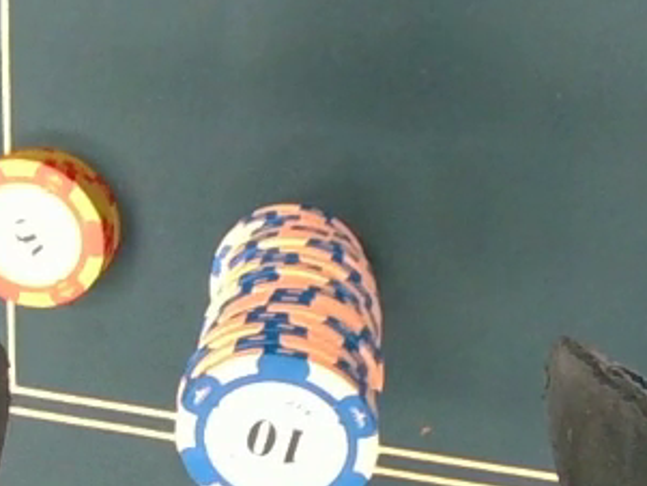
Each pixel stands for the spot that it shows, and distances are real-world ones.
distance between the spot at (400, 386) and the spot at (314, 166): 66 mm
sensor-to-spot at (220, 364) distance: 178 mm
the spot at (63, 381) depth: 264 mm
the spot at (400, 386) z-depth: 254 mm
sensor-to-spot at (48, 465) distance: 276 mm
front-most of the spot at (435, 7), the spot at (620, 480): the spot at (620, 480)
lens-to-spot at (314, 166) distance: 231 mm
